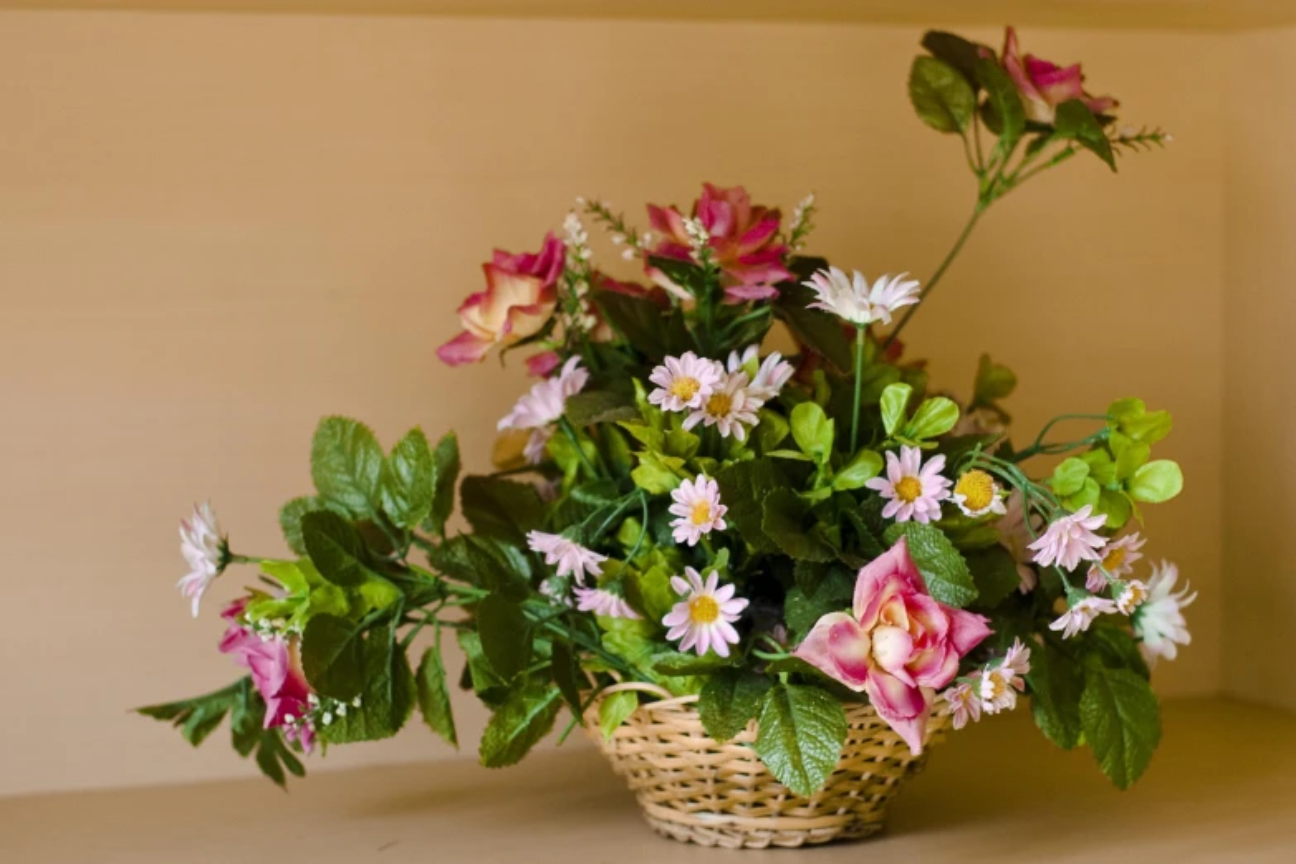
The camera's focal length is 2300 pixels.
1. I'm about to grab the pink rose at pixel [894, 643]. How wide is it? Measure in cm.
9.0 centimetres
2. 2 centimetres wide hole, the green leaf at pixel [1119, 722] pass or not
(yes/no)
no
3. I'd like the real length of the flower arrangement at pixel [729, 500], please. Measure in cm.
52.2 centimetres
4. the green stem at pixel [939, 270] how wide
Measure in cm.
0.4 centimetres
